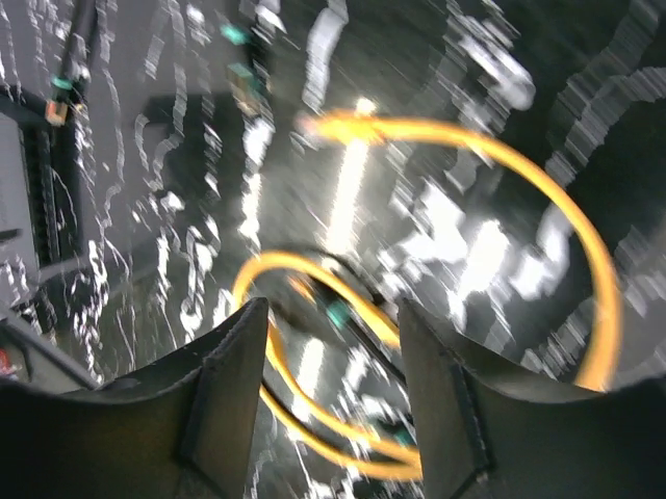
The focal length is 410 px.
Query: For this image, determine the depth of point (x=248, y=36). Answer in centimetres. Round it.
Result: Looks like 23cm.
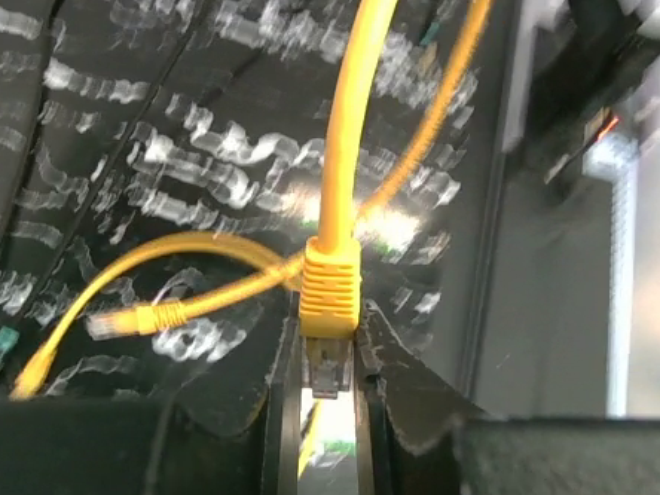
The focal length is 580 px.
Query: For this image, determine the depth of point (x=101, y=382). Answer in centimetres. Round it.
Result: Looks like 41cm.
